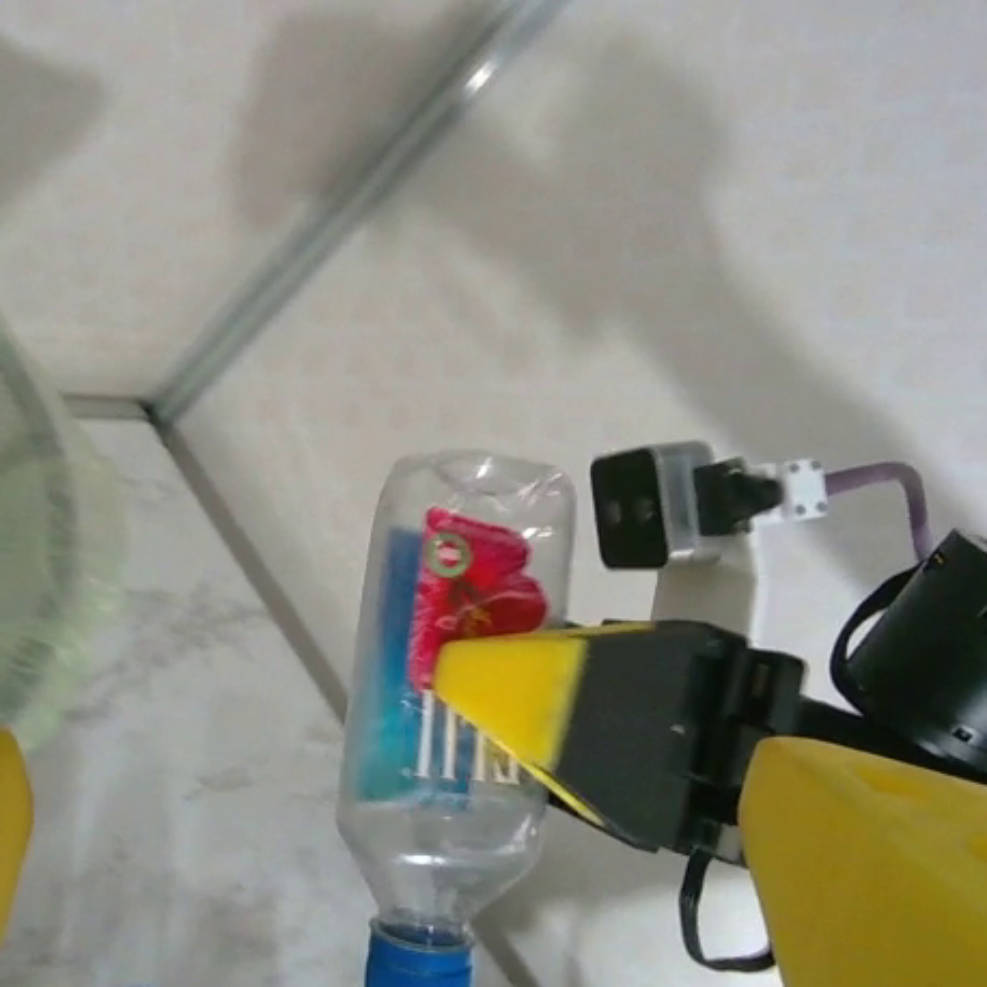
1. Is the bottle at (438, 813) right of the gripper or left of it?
Right, I think.
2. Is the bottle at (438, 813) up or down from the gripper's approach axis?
In the gripper frame, the vertical direction toward the bottle at (438, 813) is down.
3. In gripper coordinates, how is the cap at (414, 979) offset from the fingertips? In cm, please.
You'd move 0.8 cm right, 15.2 cm down and 6.9 cm forward.
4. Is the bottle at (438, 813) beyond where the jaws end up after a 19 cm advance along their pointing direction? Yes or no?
No
